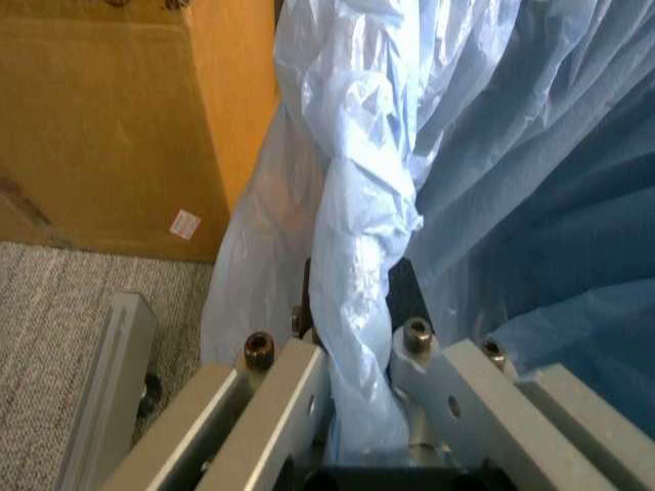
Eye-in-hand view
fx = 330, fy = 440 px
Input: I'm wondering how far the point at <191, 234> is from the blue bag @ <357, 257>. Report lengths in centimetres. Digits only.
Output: 42.8
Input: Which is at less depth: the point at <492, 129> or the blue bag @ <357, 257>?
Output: blue bag @ <357, 257>
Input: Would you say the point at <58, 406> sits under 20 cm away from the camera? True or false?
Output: false
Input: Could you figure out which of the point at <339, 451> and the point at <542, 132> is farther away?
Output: point at <542, 132>
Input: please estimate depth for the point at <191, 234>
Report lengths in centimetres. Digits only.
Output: 46.8
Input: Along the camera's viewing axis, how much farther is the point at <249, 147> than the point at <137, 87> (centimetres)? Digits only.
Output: 17.1
